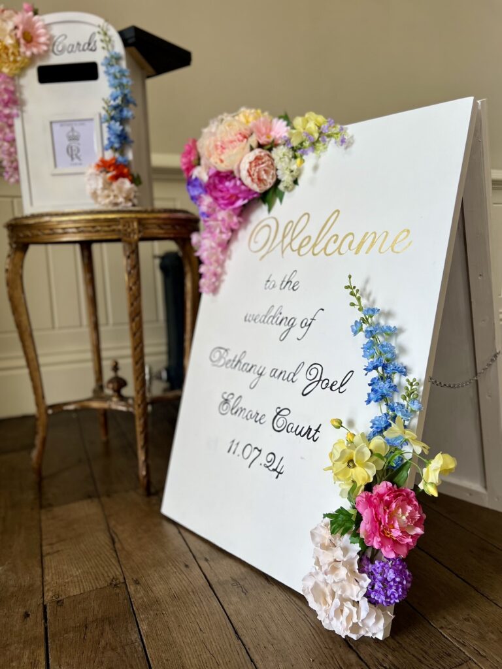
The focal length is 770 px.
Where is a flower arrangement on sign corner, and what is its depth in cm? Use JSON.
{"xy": [374, 497], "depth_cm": 138.3}
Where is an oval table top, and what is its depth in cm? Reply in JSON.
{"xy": [102, 225], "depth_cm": 190.7}
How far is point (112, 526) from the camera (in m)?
1.84
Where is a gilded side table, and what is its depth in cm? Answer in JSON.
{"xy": [86, 236], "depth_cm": 191.5}
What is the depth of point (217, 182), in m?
1.80
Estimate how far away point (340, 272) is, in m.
1.60
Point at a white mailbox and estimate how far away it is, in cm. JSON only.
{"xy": [80, 108], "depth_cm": 196.5}
